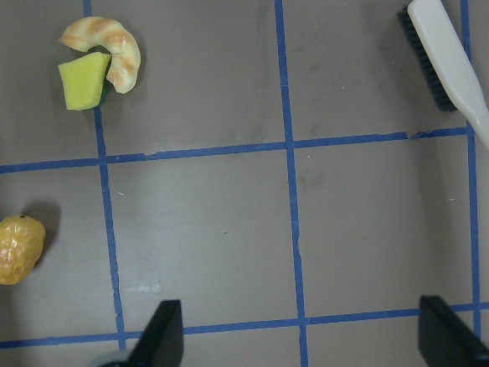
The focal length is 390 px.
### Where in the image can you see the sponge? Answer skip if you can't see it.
column 84, row 82

